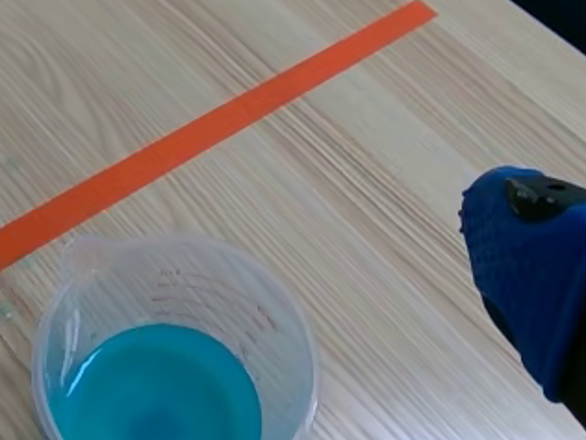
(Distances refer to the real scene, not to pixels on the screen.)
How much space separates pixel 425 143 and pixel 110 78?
19.1cm

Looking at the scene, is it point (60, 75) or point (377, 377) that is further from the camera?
point (60, 75)

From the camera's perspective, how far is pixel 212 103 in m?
0.42

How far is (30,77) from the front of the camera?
1.309 feet

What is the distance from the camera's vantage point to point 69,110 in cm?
39.3

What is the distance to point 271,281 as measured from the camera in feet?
0.89

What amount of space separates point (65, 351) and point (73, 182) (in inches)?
4.66

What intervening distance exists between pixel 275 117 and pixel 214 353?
165 mm

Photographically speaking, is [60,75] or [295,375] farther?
[60,75]

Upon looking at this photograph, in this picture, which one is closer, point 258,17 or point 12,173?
point 12,173

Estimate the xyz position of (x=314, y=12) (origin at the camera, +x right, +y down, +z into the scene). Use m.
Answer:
(0.014, -0.140, 0.483)

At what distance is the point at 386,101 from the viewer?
0.45 metres

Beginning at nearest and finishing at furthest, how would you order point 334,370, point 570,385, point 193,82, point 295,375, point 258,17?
point 570,385, point 295,375, point 334,370, point 193,82, point 258,17

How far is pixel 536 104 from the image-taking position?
483 mm

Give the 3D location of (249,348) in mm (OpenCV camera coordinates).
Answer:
(-18, 51, 294)

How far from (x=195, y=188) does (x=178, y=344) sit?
0.340 feet

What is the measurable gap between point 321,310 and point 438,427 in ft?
0.25

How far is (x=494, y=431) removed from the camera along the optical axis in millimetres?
352

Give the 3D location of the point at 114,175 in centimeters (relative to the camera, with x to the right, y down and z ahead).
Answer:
(-9.4, -2.4, 37.6)

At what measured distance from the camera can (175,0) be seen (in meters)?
0.46

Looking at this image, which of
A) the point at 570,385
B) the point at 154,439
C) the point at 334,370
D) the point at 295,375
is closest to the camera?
the point at 570,385

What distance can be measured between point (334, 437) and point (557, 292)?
0.25 meters

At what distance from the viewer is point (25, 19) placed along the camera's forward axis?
1.382 feet
